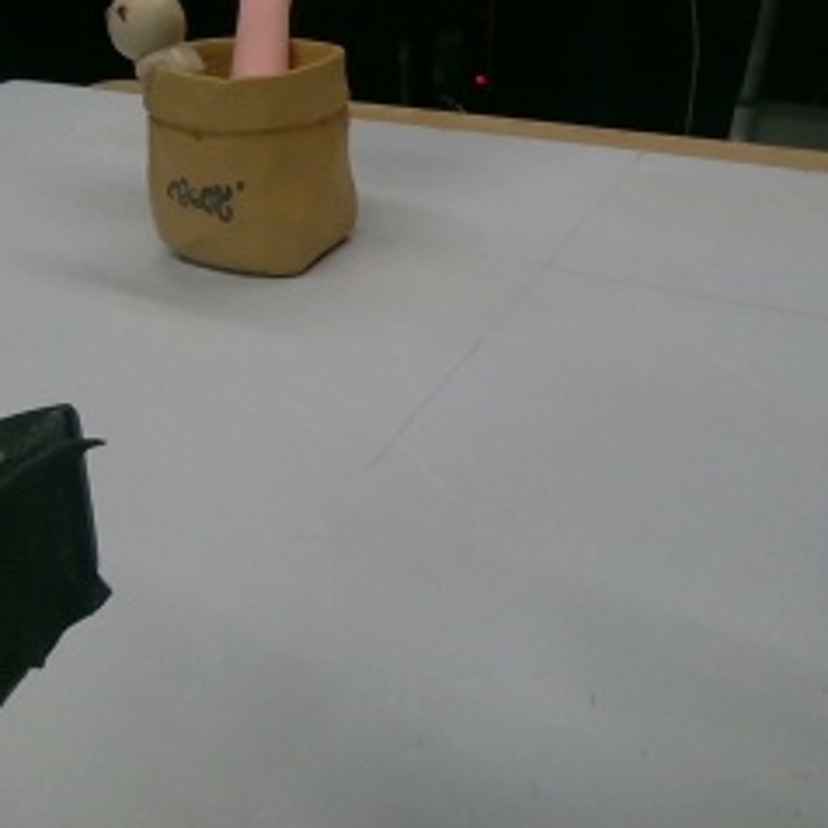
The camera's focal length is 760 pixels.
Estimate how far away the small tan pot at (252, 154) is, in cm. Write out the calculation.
Real size ≈ 7.6 cm
Opposite edges: (150, 165), (344, 150)
Apparent size = √((344 − 150)² + (165 − 150)²) = 195 px
Depth = focal length × real size ÷ apparent size = 760 × 7.6 ÷ 195 = 29.6 cm
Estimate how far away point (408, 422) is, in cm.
22.2
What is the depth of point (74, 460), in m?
0.081
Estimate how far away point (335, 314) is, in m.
0.275
